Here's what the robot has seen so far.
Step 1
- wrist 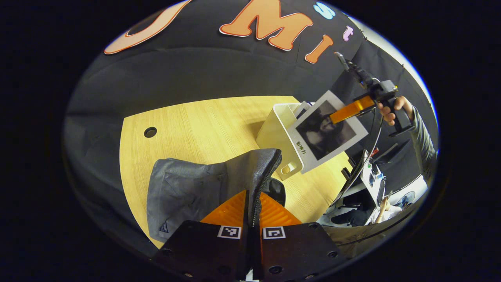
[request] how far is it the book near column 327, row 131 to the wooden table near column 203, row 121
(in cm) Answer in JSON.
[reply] {"value_cm": 46.7}
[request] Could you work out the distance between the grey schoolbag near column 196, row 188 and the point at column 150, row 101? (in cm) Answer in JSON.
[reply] {"value_cm": 45.7}
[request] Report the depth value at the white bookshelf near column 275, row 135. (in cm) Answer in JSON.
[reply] {"value_cm": 41.2}
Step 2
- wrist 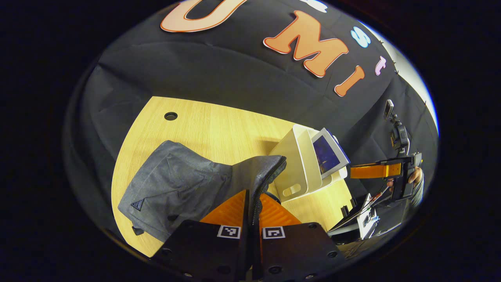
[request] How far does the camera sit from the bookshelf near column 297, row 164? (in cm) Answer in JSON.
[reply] {"value_cm": 34.8}
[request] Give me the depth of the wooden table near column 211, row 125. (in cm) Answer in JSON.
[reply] {"value_cm": 50.6}
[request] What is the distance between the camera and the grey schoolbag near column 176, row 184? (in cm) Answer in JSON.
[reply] {"value_cm": 26.8}
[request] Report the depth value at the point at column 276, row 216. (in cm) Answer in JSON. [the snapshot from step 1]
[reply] {"value_cm": 8.5}
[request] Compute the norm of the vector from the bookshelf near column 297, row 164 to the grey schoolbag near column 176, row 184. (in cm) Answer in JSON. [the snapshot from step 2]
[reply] {"value_cm": 34.4}
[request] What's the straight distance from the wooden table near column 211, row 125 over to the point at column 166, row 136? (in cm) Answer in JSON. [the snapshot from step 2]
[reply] {"value_cm": 19.6}
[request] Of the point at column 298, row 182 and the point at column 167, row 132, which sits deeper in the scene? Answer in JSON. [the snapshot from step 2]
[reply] {"value": "point at column 167, row 132"}
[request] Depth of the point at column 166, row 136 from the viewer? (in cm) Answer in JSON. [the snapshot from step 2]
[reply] {"value_cm": 37.9}
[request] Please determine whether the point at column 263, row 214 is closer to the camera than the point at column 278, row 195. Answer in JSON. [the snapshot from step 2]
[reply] {"value": true}
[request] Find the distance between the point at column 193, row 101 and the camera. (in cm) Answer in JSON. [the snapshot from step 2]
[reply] {"value_cm": 54.9}
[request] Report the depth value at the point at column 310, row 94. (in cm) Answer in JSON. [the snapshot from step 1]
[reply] {"value_cm": 99.9}
